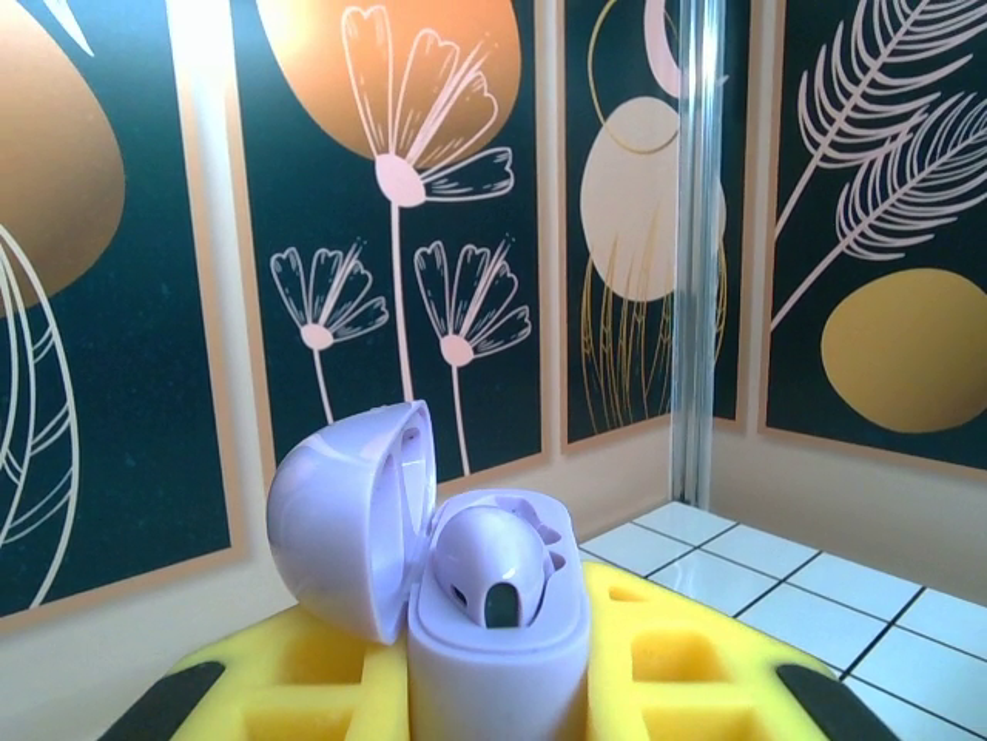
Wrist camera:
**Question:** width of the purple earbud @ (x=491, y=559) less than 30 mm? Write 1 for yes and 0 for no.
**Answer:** 1

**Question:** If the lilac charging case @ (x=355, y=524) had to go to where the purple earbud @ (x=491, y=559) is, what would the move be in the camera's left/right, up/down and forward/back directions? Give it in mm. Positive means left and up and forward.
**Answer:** -14, -5, +5

